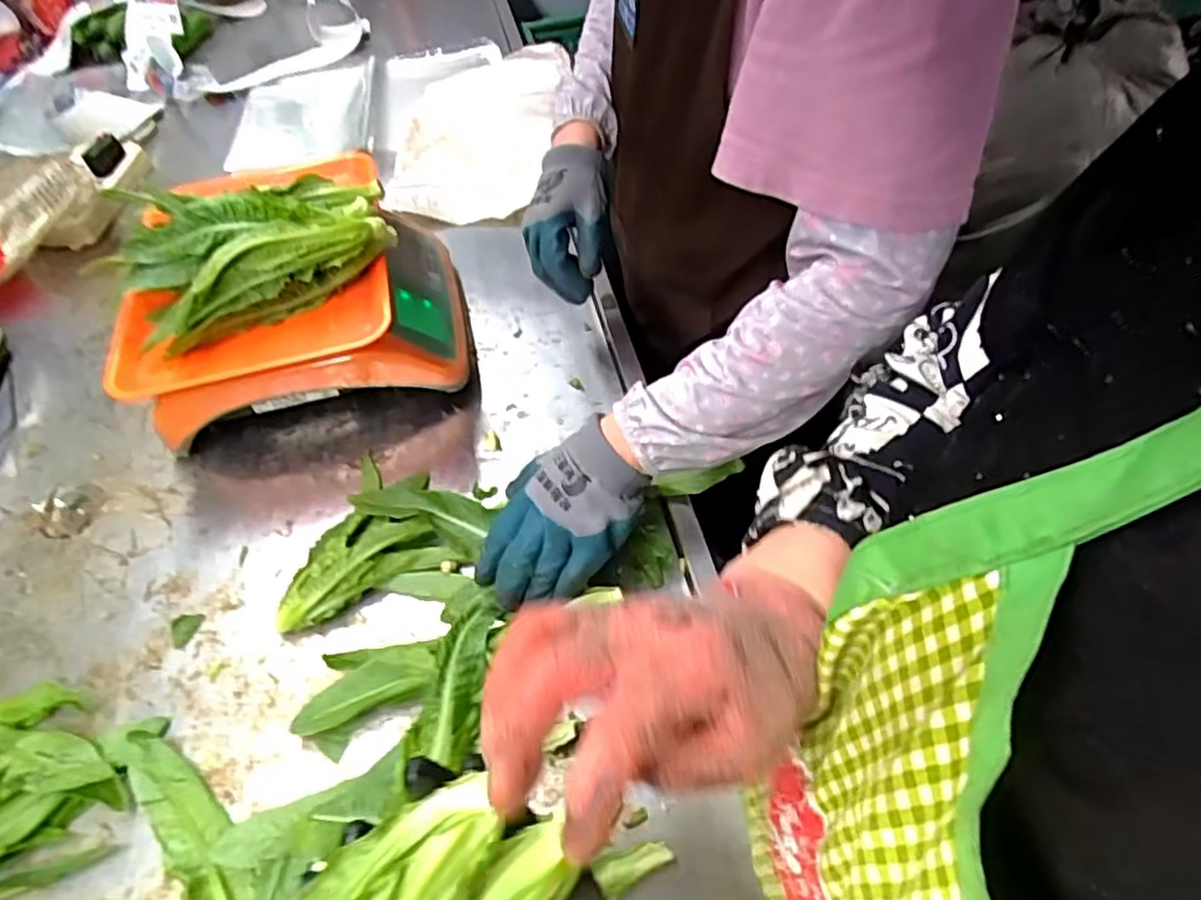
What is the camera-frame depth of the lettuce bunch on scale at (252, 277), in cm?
59.1
